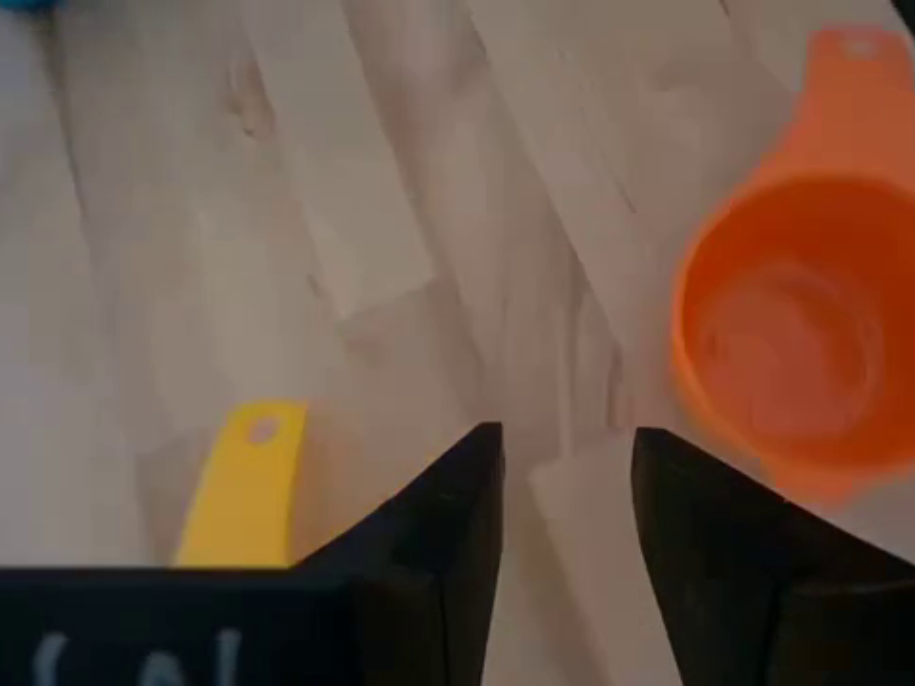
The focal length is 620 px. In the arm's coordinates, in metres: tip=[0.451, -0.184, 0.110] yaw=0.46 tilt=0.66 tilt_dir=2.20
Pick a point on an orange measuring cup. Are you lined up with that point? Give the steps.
Orange measuring cup: at (849, 342)
Spot straight below the gripper: (594, 497)
Gap right in the image ≈ 0.088 m
Gap up in the image ≈ 0.050 m
Image right, in the arm's axes = (cos(yaw), sin(yaw)) = (cos(0.46), sin(0.46)) = (0.896, 0.444)
Image up, in the arm's axes = (-sin(yaw), cos(yaw)) = (-0.444, 0.896)
Move = gap right × image right + gap up × image up = 0.088 × (0.896, 0.444) + 0.050 × (-0.444, 0.896) = (0.057, 0.084) m
Goal = tip + move = (0.451, -0.184) + (0.057, 0.084) = (0.508, -0.100) m
Length of the move = √(0.057² + 0.084²) = 0.102 m
Lined up (within 0.02 m)? 0.102 ≥ 0.02, so no
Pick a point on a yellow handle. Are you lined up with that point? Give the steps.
Yellow handle: at (239, 515)
Spot straight below the gripper: (594, 497)
Gap right in the image ≈ -0.111 m
Gap up in the image ≈ -0.006 m
Image right, in the arm's axes = (cos(yaw), sin(yaw)) = (cos(0.46), sin(0.46)) = (0.896, 0.444)
Image up, in the arm's axes = (-sin(yaw), cos(yaw)) = (-0.444, 0.896)
Move = gap right × image right + gap up × image up = -0.111 × (0.896, 0.444) + (-0.006) × (-0.444, 0.896) = (-0.097, -0.055) m
Goal = tip + move = (0.451, -0.184) + (-0.097, -0.055) = (0.354, -0.239) m
Length of the move = √((-0.097)² + (-0.055)²) = 0.112 m
Lined up (within 0.02 m)? 0.112 ≥ 0.02, so no
